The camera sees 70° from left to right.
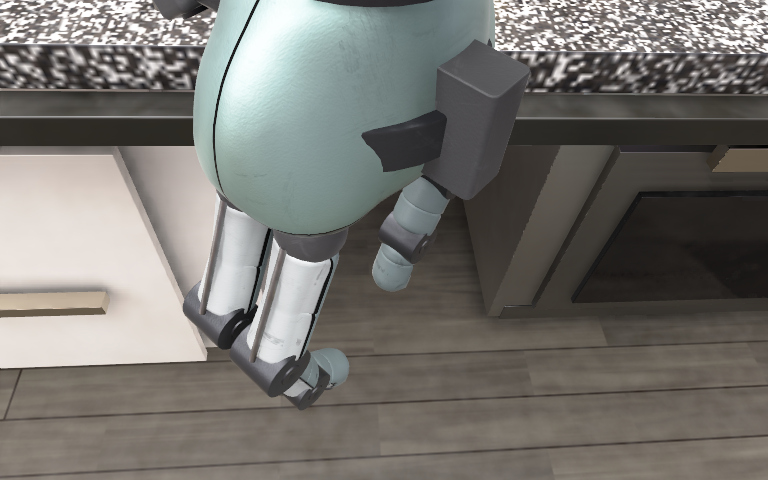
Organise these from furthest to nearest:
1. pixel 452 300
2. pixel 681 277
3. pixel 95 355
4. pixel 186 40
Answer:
pixel 452 300
pixel 681 277
pixel 95 355
pixel 186 40

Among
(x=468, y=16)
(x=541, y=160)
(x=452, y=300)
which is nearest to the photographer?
(x=468, y=16)

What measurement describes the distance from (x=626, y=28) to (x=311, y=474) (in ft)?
3.129

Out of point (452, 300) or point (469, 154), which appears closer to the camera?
point (469, 154)

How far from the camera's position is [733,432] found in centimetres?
118.3

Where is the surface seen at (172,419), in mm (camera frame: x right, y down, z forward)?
(-433, 368, 1125)

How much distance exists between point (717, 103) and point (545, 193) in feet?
1.592

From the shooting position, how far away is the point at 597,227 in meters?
1.008

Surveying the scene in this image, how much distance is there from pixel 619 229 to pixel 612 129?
0.596 meters

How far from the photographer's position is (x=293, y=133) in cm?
10.8

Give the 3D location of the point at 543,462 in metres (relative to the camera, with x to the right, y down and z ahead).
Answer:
(0.325, 0.454, 1.120)

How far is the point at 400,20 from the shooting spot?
0.102 m

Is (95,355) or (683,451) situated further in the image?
(683,451)

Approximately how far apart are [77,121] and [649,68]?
0.450 m

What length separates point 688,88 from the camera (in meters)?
0.467

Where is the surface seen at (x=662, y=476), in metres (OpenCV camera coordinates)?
(0.567, 0.482, 1.118)

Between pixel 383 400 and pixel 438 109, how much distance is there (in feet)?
3.682

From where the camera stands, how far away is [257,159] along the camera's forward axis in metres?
0.112

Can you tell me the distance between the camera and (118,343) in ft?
3.399

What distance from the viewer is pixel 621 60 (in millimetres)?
440

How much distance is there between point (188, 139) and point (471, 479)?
92.2 centimetres

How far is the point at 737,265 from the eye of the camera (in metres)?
1.121
